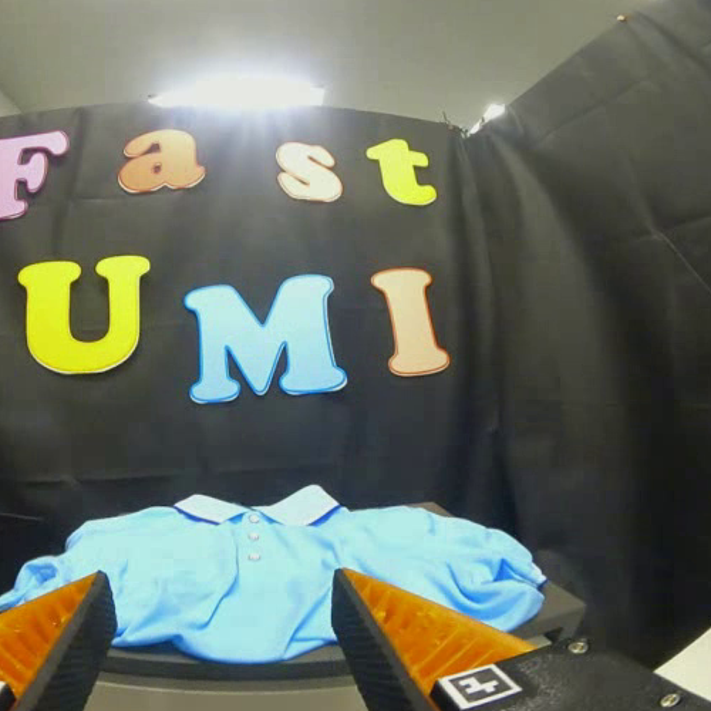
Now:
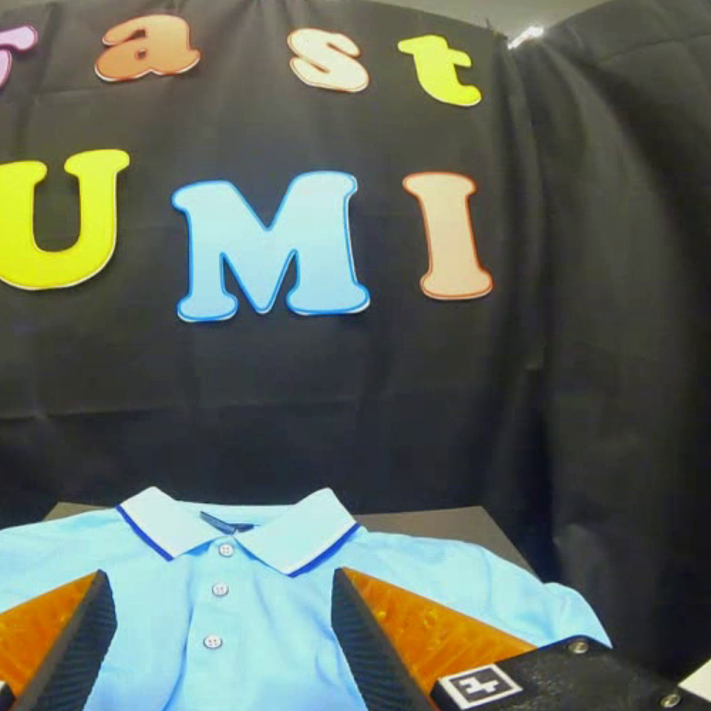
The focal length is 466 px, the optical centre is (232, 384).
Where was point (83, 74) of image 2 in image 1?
[108, 183]
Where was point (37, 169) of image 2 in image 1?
[72, 269]
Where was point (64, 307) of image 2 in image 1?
[95, 390]
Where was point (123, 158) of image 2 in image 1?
[144, 264]
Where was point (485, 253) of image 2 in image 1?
[442, 334]
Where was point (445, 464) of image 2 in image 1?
hidden
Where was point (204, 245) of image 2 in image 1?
[211, 339]
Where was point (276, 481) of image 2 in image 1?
hidden
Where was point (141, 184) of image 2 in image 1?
[159, 287]
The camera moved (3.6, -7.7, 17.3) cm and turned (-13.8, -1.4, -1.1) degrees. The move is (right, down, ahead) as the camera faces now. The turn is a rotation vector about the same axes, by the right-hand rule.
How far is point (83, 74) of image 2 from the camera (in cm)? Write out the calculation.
Same point in image 1: (108, 183)
Lens distortion: too large to triangulate
Estimated depth ≈ 76.1 cm
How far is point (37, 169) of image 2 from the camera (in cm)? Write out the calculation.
Same point in image 1: (72, 269)
Lens distortion: too large to triangulate
Estimated depth ≈ 80.0 cm
